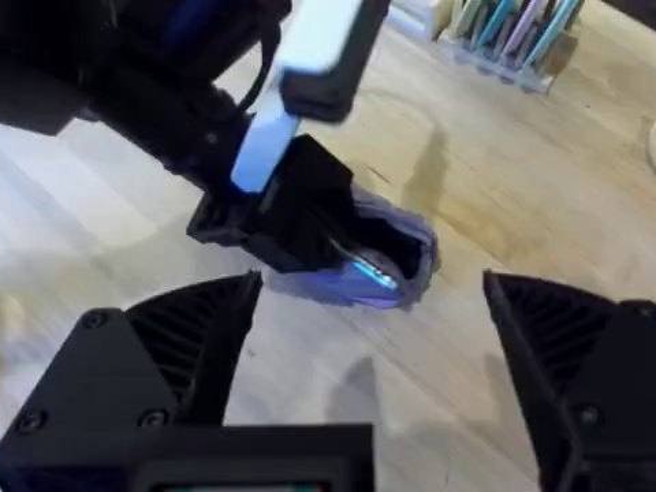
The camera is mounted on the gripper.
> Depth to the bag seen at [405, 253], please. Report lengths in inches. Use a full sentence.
In camera coordinates, the bag seen at [405, 253] has a depth of 16.4 inches.
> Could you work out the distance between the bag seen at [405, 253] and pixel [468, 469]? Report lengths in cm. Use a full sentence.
The direct distance between the bag seen at [405, 253] and pixel [468, 469] works out to 19.1 centimeters.
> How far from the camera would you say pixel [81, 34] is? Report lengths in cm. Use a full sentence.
The range from the camera to pixel [81, 34] is 25.1 centimeters.
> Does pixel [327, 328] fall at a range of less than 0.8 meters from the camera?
yes
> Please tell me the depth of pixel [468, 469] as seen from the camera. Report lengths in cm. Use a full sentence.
Pixel [468, 469] lies at roughly 41.8 centimeters from the camera.
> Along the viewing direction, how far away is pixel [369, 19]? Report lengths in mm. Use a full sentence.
Pixel [369, 19] sits 209 millimeters from the camera.
